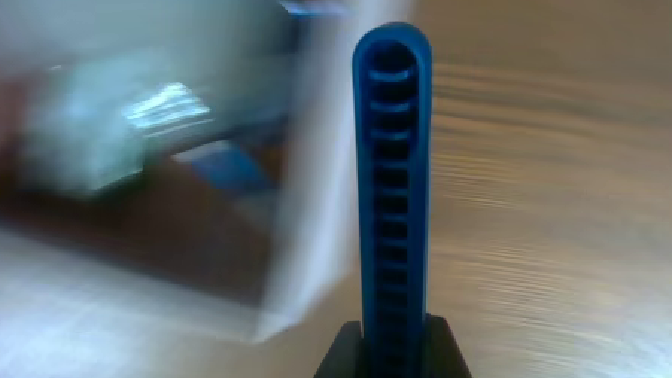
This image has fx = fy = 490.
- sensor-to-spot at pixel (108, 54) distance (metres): 0.29
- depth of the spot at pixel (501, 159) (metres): 0.25
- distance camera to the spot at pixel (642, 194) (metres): 0.23
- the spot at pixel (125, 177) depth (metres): 0.30
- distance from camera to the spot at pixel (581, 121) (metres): 0.24
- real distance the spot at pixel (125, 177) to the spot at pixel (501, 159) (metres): 0.22
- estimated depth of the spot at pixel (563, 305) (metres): 0.25
